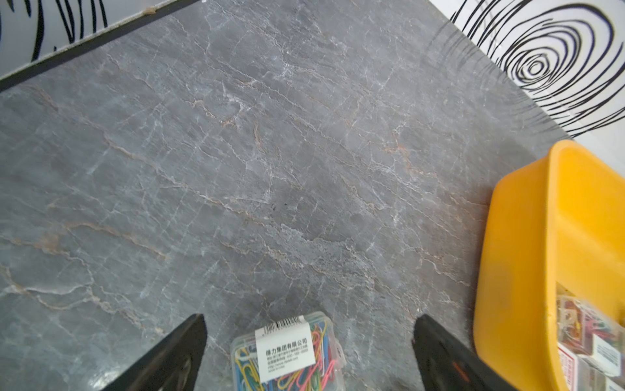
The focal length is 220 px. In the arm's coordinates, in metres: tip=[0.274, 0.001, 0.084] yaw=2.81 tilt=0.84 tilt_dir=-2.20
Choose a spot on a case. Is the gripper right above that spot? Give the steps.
Case: pixel (287, 352)
Going straight down, the gripper lands at: (278, 301)
Error right in the image ≈ 0.004 m
Error up in the image ≈ -0.026 m
Image right, in the arm's axes = (cos(yaw), sin(yaw)) = (cos(2.81), sin(2.81)) = (-0.946, 0.326)
Image up, in the arm's axes = (-sin(yaw), cos(yaw)) = (-0.326, -0.946)
Move = error right × image right + error up × image up = 0.004 × (-0.946, 0.326) + (-0.026) × (-0.326, -0.946) = (0.005, 0.026) m
Goal = tip + move = (0.274, 0.001) + (0.005, 0.026) = (0.279, 0.027) m
Distance to move = √(0.005² + 0.026²) = 0.026 m
Lined up (within 0.02 m)? 0.026 ≥ 0.02, so no
